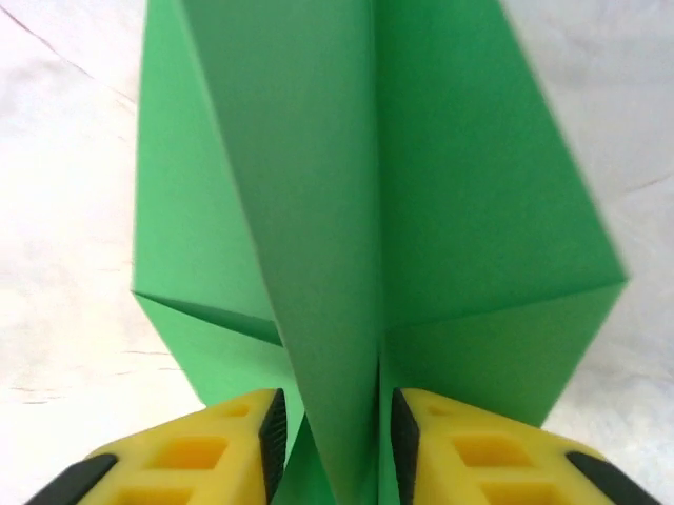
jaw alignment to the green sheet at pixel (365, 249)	Right 0.006 m; up 0.035 m.
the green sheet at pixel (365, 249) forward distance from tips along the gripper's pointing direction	0.011 m.
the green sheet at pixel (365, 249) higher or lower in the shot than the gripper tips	Higher.
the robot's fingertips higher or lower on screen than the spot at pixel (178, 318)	Lower.
